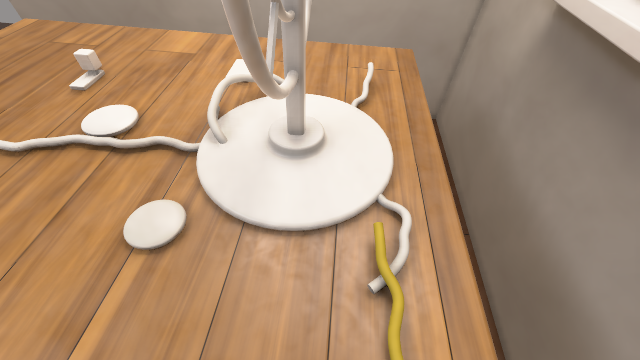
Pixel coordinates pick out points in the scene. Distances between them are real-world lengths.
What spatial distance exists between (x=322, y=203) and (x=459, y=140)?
4.296 feet

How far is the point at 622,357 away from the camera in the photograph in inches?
23.94

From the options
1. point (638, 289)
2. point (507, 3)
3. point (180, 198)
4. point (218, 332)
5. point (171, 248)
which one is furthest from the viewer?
point (507, 3)

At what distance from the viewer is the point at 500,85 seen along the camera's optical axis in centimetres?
116.9

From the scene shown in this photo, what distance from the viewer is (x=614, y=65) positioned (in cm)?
68.9

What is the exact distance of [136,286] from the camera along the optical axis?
0.365 metres

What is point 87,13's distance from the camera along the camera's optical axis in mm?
1602

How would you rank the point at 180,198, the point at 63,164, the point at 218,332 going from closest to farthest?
the point at 218,332
the point at 180,198
the point at 63,164

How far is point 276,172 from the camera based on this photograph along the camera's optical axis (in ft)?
1.543

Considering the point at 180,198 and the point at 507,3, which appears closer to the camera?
the point at 180,198

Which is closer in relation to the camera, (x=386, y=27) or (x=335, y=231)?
(x=335, y=231)

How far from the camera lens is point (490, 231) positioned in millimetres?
1139

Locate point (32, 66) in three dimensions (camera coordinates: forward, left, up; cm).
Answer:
(71.4, 71.5, 28.2)

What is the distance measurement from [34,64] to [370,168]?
878mm

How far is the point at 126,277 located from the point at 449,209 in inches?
18.76

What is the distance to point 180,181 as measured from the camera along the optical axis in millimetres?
483

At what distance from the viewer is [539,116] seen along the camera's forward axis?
0.927 meters

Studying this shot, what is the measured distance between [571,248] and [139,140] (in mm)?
1051

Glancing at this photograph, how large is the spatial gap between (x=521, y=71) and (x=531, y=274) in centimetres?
70.8

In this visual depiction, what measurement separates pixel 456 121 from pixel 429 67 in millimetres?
354

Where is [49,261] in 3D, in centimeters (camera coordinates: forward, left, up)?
(38.2, 36.0, -10.9)

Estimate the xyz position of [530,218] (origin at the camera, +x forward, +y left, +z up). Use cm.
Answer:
(92.3, -67.7, -12.4)

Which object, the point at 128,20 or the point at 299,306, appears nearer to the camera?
the point at 299,306
